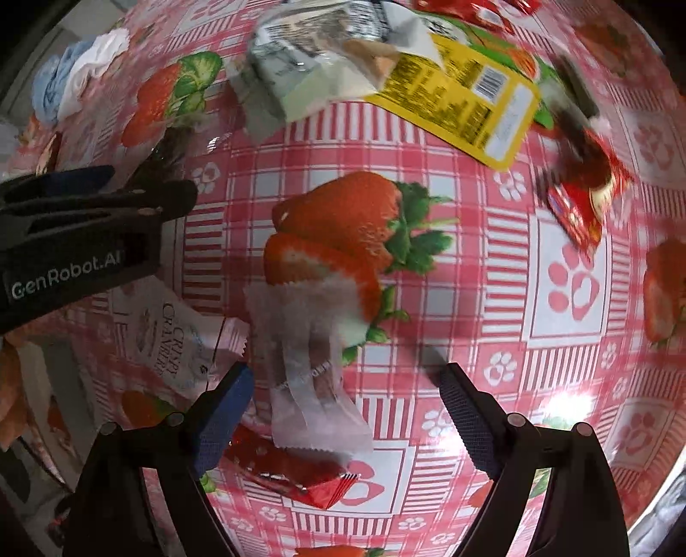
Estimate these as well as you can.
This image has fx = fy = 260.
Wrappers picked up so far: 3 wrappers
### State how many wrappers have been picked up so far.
3 wrappers

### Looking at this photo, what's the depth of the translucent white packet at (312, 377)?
The translucent white packet at (312, 377) sits about 13.4 centimetres away.

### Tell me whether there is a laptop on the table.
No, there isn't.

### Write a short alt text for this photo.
Black gripper jaws reach over candy wrappers and packets scattered on a pink patterned tablecloth.

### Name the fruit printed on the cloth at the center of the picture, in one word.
Strawberry

